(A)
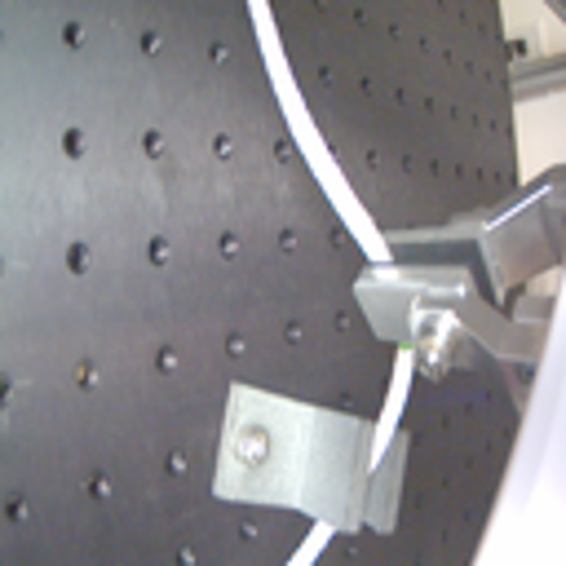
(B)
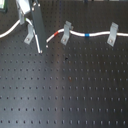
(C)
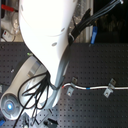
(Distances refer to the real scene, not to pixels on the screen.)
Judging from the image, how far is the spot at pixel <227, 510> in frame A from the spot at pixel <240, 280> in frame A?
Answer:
They're about 5.8 cm apart.
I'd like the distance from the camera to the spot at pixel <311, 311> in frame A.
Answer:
It's about 17.1 cm away.
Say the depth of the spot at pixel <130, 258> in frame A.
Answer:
About 13.0 cm.
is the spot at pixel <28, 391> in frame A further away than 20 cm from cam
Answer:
no
